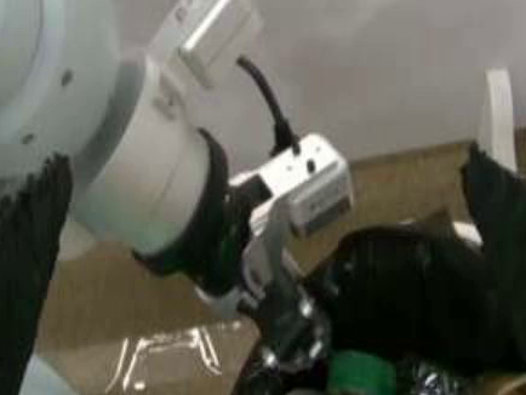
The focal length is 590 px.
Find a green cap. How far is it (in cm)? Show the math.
Position in the image: (365, 376)
Opposite edges: (329, 368), (395, 386)
Size in pixels = √((395 - 329)² + (386 - 368)²) = 68 px
Physical size ≈ 4.5 cm
Depth = focal length × physical size / size in pixels = 590 × 4.5 / 68 = 39.0 cm
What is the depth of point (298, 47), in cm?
64.8
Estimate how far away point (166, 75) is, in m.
0.33
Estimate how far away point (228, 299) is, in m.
0.39
